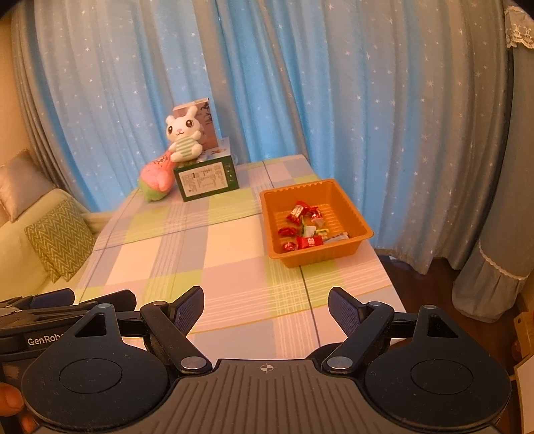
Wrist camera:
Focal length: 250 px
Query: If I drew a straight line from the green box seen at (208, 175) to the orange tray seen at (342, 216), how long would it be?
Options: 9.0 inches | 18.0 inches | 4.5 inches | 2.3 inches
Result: 18.0 inches
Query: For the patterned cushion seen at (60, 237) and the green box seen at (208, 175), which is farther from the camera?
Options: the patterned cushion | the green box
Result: the patterned cushion
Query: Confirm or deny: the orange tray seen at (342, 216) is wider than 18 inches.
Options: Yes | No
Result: No
